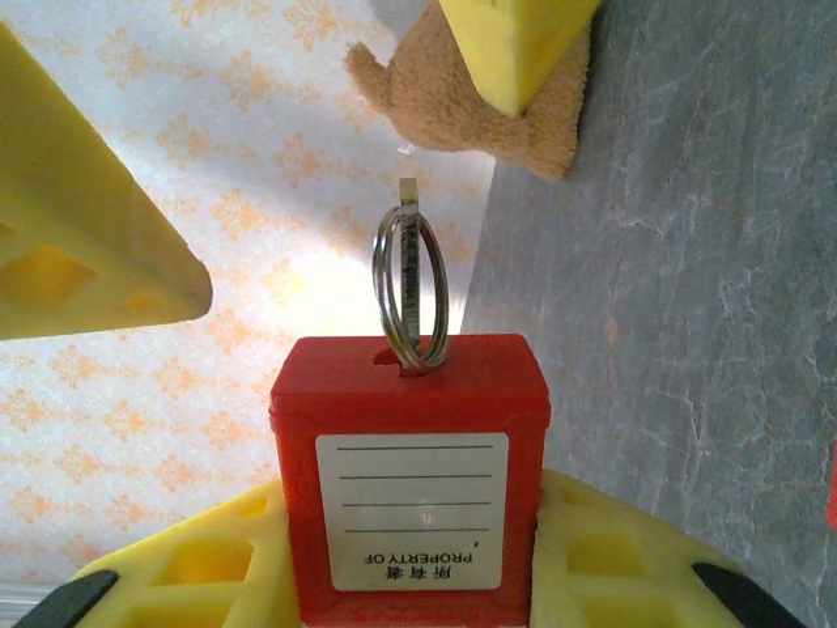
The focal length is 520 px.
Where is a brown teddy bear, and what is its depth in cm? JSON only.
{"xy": [425, 92], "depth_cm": 34.1}
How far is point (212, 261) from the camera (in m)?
0.600
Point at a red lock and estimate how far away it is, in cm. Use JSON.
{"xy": [411, 474], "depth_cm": 7.1}
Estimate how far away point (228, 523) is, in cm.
7.3
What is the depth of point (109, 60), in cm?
52.4
